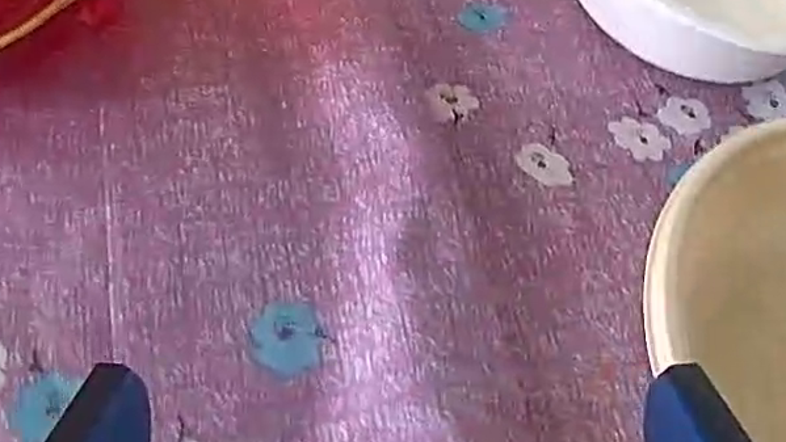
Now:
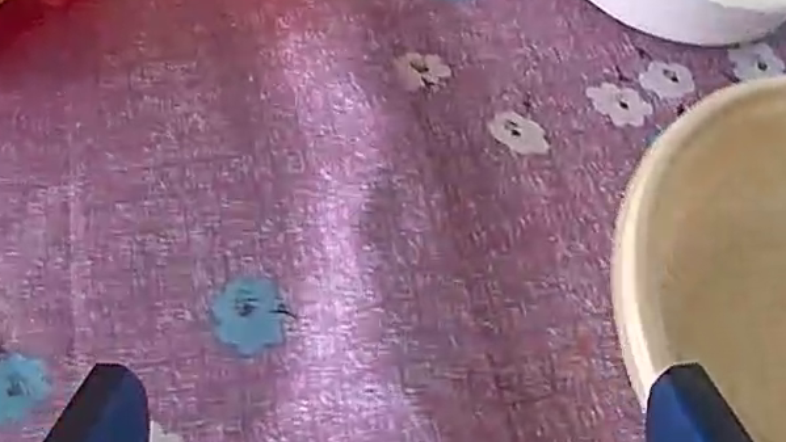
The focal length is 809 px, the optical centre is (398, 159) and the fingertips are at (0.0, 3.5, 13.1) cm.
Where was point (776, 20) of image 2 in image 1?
out of view
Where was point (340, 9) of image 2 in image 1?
[373, 40]
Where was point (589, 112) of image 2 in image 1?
[611, 146]
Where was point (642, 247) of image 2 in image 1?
[666, 281]
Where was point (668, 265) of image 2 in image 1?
[688, 299]
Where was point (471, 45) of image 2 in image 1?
[498, 78]
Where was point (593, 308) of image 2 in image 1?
[616, 335]
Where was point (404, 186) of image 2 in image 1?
[438, 216]
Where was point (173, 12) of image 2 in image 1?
[206, 36]
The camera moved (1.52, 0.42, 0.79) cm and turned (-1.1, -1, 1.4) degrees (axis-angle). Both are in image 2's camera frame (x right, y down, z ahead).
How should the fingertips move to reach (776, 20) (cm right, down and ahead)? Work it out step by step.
Match in image 1: out of view, so can't triangulate
Estimated depth ≈ 25.8 cm
Right of the camera ≈ 13.2 cm
Down from the camera ≈ -4.9 cm
From the fingertips = (right, down, depth) − fingertips = (13.2, -4.9, 25.8) − (0.0, 3.5, 13.1) = (13.2, -8.4, 12.7) cm
Between the fingers? no
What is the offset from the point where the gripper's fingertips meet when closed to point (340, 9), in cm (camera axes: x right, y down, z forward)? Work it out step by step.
Match in image 1: (373, 40)
Lens distortion: small
Corrected for the turn = (373, 40) rotated by (1.1, 1, -1.4) degrees = (384, 25)
Shift in x = 384 − 340 = 44 px
Pixels from centre = 384 − 398 = -14 px
Depth = (focal length × move right − pixels from centre × move ahead) ÷ shift = (809 × 1.52 − (-14) × 0.79) ÷ 44 = (1229.68 − (-11.06)) ÷ 44 = 1240.74 ÷ 44 = 28.2 cm
Right of the camera = (x − centre x) × depth ÷ focal length = (340 − 398) × 28.2 ÷ 809 = -2.0 cm
Down from the camera = (y − centre y) × depth ÷ focal length = (9 − 159) × 28.2 ÷ 809 = -5.2 cm
From the fingertips = (right, down, depth) − fingertips = (-2.0, -5.2, 28.2) − (0.0, 3.5, 13.1) = (-2.0, -8.7, 15.1) cm
Between the fingers? no
